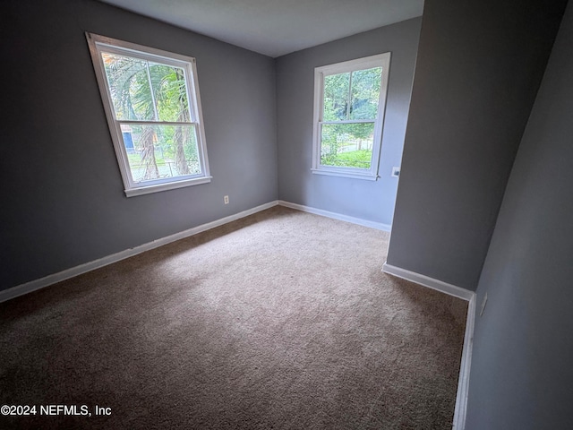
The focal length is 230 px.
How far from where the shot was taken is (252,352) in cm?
145

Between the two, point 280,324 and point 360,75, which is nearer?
point 280,324

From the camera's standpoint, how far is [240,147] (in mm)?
3506

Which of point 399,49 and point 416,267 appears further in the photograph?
point 399,49

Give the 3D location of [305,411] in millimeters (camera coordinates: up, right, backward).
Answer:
(-982, 96, -1145)

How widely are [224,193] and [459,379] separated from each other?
315 centimetres

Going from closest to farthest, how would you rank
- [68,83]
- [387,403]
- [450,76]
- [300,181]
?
[387,403], [450,76], [68,83], [300,181]

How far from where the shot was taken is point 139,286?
2.10m

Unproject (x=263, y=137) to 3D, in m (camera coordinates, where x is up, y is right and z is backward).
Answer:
(1.29, -0.38, -3.82)

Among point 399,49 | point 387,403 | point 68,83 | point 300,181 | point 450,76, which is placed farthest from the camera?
point 300,181

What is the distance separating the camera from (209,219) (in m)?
3.36

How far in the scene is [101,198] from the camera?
231 cm

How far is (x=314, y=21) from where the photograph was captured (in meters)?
2.44

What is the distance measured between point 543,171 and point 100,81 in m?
3.19

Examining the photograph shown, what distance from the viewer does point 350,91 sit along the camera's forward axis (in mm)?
3127

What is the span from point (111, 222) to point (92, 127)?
94cm

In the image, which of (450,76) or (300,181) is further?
(300,181)

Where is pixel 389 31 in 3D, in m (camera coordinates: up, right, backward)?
(2.08, 1.17, -2.61)

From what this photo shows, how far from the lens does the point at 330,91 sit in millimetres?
3311

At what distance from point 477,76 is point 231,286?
95.8 inches

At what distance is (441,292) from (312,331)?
122 cm

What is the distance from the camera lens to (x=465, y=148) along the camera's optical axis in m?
1.66

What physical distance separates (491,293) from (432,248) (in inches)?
28.8
